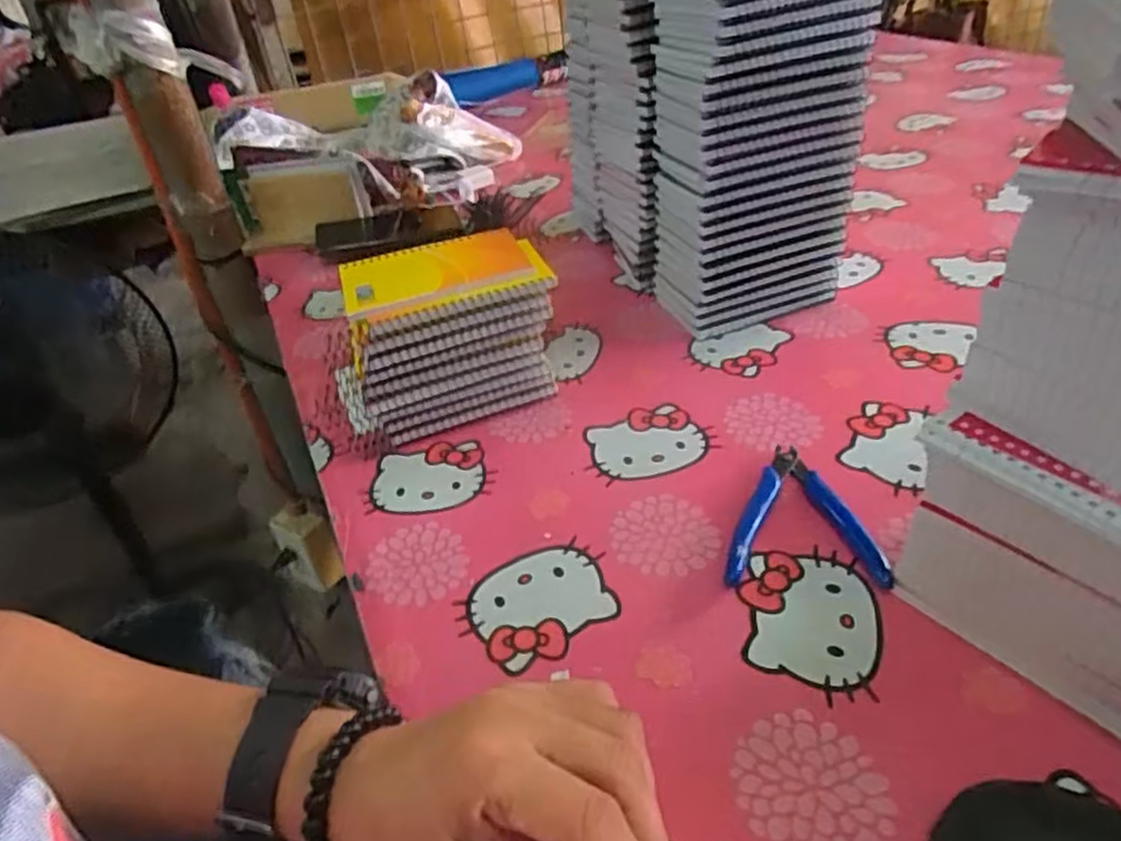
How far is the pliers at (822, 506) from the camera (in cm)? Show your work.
Edges: (723, 579), (894, 579)
Real size parallel to the image plane: about 10.1 cm
Size in pixels = 894 - 723 = 171 px
Focal length: about 750 px
Depth = focal length * real size / size in pixels = 750 * 10.1 / 171 = 44.3 cm
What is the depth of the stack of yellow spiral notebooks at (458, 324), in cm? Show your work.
Edges: (333, 376), (556, 378)
Real size parallel to the image plane: about 16.6 cm
Size in pixels = sqrt((556 - 333)^2 + (378 - 376)^2) = 223 px
Depth = focal length * real size / size in pixels = 750 * 16.6 / 223 = 55.8 cm
